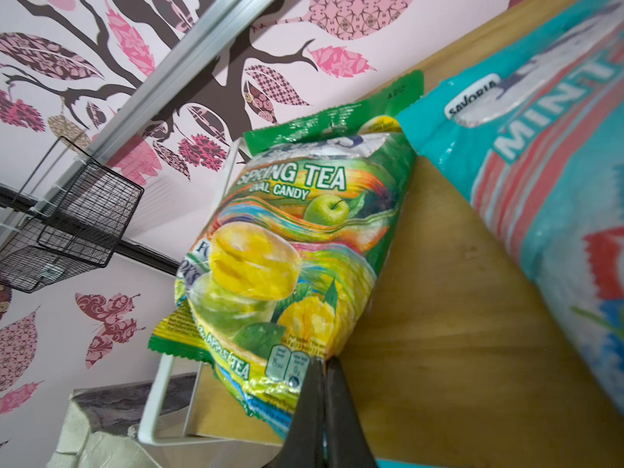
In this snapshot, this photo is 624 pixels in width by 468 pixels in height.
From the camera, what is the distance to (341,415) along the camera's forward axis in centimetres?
6.9

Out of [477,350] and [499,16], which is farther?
[499,16]

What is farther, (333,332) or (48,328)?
(48,328)

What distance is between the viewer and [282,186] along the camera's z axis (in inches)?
5.35

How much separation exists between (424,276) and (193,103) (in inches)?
16.06

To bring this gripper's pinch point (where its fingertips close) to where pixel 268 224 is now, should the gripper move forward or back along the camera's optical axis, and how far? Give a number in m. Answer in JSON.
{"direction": "forward", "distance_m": 0.028}

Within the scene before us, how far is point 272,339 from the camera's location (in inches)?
3.92

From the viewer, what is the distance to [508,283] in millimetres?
88

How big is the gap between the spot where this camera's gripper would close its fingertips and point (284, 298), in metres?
0.03

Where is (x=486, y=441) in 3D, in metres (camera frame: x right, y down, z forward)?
(0.051, 0.056, 0.076)

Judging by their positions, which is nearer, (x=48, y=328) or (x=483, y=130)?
(x=483, y=130)

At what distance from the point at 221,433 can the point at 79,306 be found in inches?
30.92

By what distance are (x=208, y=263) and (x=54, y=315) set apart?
79.6 centimetres

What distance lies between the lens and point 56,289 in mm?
671

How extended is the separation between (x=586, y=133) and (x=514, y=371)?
0.212ft

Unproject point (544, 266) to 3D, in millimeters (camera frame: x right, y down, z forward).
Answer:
(59, 8, 64)

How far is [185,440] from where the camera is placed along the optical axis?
14.1 cm

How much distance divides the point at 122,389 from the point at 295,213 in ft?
1.34

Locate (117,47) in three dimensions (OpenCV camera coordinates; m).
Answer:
(-0.241, -0.218, 0.329)

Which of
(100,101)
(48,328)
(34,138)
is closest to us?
(100,101)

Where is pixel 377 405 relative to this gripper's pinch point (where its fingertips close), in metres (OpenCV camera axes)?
(0.021, 0.012, 0.001)

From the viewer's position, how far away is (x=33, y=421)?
60.9cm

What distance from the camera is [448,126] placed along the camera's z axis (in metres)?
0.11

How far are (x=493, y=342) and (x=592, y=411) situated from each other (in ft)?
0.08

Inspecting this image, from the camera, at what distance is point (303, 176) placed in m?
0.13

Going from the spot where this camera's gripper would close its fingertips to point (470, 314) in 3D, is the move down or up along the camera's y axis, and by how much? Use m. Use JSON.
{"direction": "up", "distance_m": 0.020}

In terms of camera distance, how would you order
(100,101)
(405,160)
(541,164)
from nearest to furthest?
(541,164) < (405,160) < (100,101)
